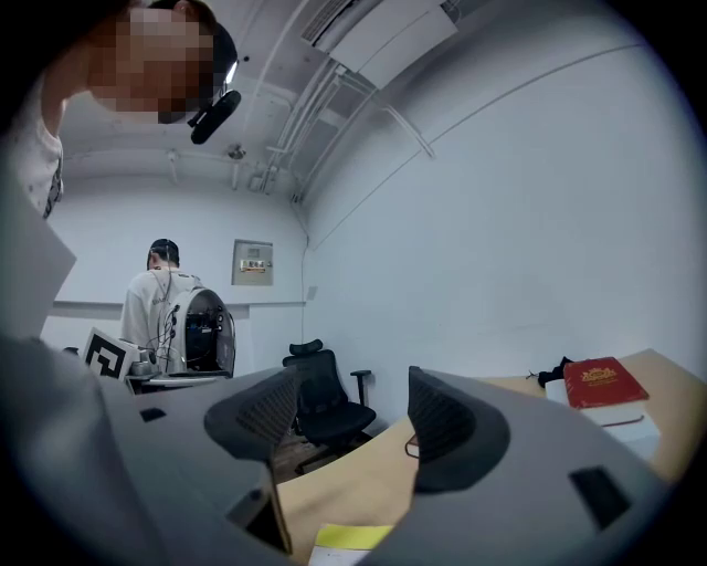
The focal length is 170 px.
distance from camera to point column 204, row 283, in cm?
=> 135.6 cm
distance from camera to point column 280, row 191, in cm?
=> 205.6 cm
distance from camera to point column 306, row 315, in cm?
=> 188.9 cm
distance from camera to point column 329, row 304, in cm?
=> 171.2 cm
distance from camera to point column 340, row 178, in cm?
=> 160.8 cm
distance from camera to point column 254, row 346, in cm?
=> 152.5 cm
